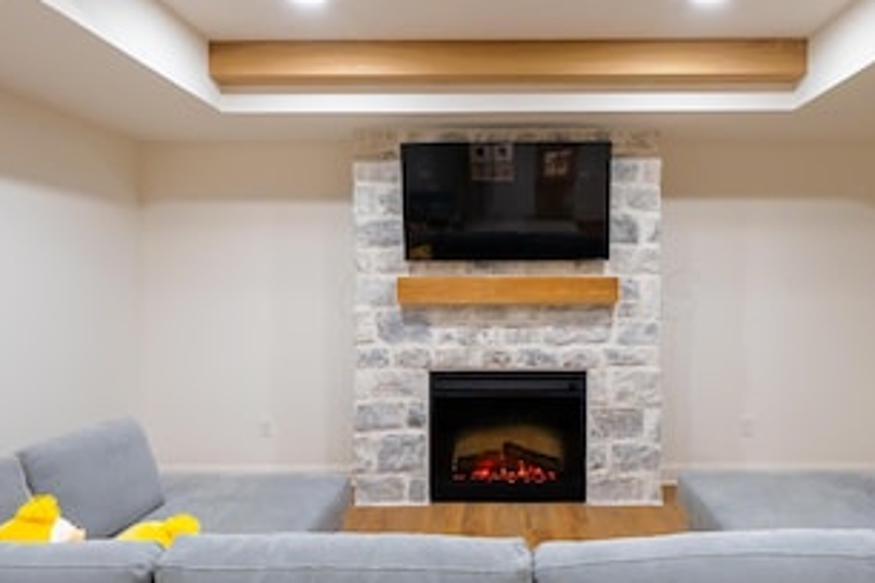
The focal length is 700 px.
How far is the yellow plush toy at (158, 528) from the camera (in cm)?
200.4
